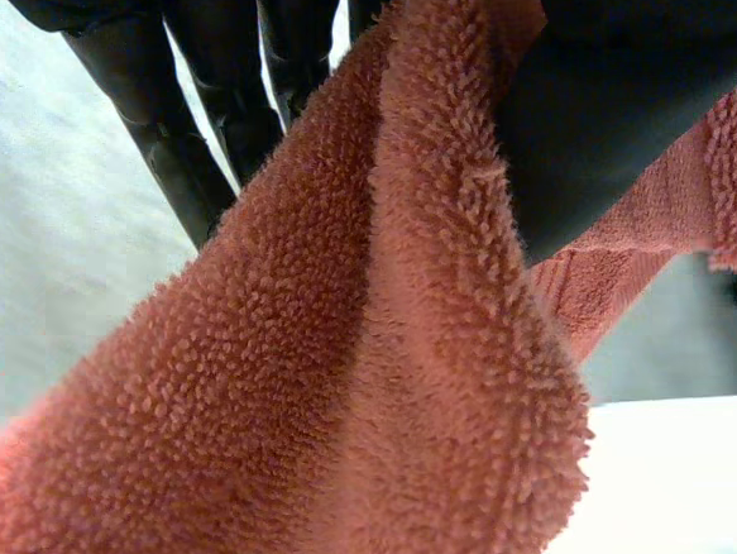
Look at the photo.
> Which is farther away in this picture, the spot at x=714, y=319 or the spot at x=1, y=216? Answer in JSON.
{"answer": "spot at x=714, y=319"}
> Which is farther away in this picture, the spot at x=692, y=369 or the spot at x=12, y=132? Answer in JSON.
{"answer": "spot at x=692, y=369"}
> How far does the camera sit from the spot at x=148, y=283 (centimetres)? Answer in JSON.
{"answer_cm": 60.1}
